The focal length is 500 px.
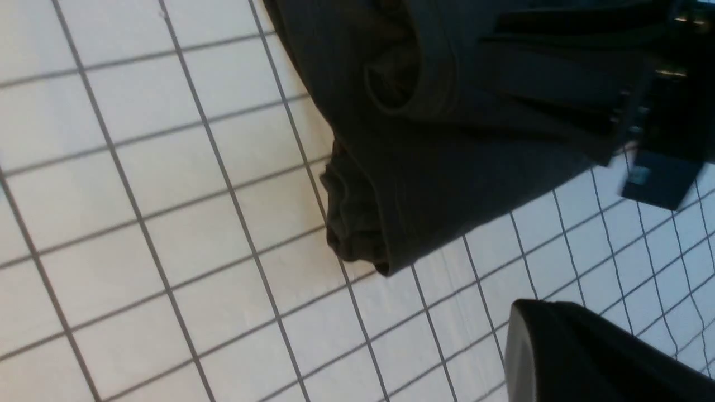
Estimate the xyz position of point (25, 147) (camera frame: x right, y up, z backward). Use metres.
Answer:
(-0.145, 0.026, -0.220)

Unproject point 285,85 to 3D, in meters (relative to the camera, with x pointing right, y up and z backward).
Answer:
(-0.042, 0.068, -0.283)

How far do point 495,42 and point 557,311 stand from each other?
142mm

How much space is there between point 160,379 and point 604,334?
0.707 ft

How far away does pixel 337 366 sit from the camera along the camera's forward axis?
294 mm

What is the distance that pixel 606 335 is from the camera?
0.096 m

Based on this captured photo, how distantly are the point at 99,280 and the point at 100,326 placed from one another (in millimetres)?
21

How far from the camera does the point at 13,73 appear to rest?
21.7 cm

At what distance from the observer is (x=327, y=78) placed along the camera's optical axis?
0.939ft

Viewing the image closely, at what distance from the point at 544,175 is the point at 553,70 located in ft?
0.532

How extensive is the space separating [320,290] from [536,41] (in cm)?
17.1

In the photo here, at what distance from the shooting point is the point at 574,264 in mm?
393

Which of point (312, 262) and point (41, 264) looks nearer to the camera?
point (41, 264)

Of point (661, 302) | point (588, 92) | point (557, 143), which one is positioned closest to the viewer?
point (588, 92)

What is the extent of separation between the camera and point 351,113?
0.292 m

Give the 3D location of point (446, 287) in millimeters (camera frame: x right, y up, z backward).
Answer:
(57, -53, -334)

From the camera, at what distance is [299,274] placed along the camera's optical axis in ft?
0.932

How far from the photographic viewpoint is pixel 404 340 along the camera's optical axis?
1.039ft

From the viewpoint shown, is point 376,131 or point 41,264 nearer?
point 41,264

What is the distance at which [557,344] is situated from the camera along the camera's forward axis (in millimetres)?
95

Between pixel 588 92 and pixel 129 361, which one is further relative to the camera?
pixel 129 361

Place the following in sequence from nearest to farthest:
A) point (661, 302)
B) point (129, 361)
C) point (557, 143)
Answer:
point (129, 361) → point (557, 143) → point (661, 302)

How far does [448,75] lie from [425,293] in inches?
5.88
